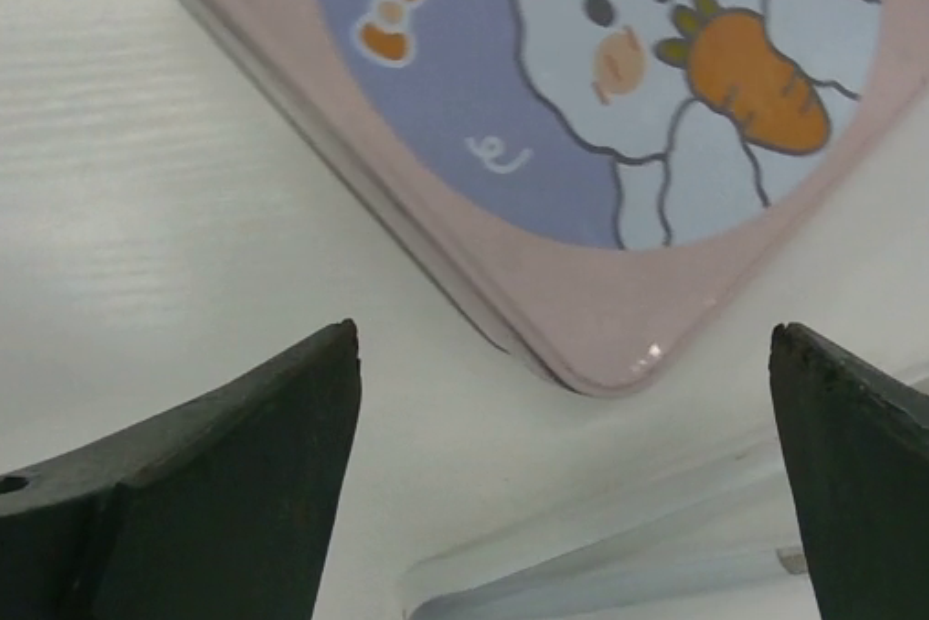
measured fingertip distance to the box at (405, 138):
2.6 in
